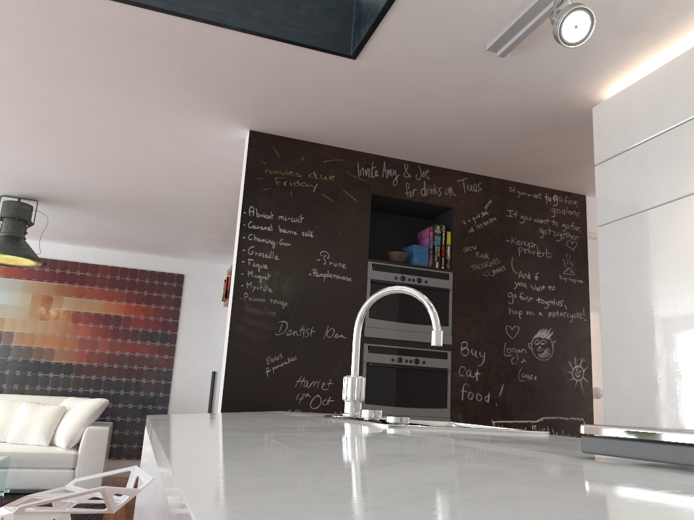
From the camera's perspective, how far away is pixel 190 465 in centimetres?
70

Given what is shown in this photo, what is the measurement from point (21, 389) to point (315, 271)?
457cm

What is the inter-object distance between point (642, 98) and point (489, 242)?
151cm

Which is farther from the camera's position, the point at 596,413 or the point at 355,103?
the point at 596,413

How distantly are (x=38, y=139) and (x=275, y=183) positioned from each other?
5.45 ft

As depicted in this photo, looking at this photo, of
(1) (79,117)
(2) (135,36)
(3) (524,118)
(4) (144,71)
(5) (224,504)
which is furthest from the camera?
(1) (79,117)

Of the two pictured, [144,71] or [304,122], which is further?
[304,122]

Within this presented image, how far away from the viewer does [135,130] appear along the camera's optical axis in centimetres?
371

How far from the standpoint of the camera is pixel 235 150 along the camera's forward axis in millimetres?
3931

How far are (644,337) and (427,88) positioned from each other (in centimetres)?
154

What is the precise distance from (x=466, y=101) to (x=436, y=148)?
2.02 feet

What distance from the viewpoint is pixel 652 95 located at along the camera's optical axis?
2.62 metres

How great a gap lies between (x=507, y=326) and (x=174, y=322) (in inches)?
174

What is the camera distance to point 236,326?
3353 millimetres

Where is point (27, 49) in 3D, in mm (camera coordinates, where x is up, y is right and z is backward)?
(1010, -1529, -2876)

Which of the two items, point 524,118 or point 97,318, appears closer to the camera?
point 524,118

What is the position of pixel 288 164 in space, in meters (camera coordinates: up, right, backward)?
(0.58, -0.36, -3.65)

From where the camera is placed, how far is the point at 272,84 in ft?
10.1

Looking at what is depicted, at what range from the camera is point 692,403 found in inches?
88.2

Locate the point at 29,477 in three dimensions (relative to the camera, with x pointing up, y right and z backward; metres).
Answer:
(-1.84, -2.68, -5.07)

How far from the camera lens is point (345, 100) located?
3190 mm

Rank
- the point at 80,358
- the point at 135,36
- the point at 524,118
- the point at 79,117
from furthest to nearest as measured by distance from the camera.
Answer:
1. the point at 80,358
2. the point at 79,117
3. the point at 524,118
4. the point at 135,36

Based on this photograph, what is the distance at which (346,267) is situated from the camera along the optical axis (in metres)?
3.64
